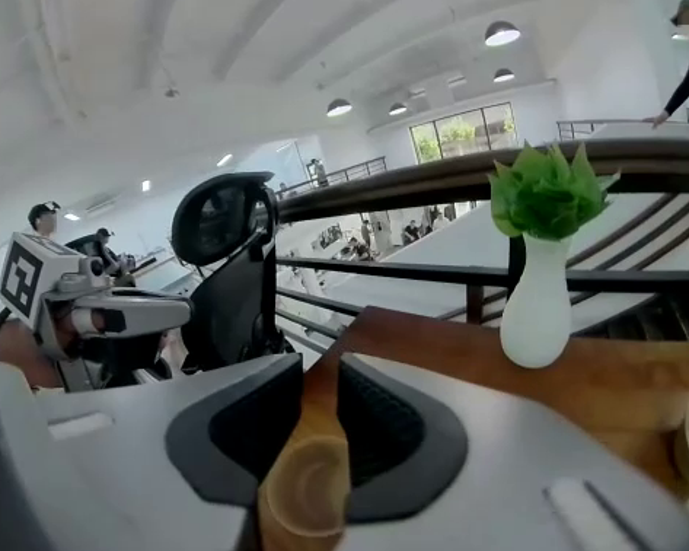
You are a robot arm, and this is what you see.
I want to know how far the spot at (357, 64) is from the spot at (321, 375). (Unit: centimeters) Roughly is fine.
Straight line: 615 centimeters.

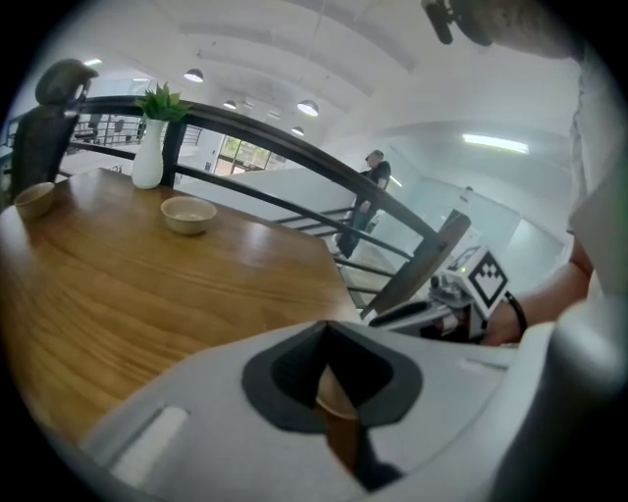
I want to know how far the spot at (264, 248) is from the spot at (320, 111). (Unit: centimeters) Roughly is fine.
Straight line: 657 centimeters.

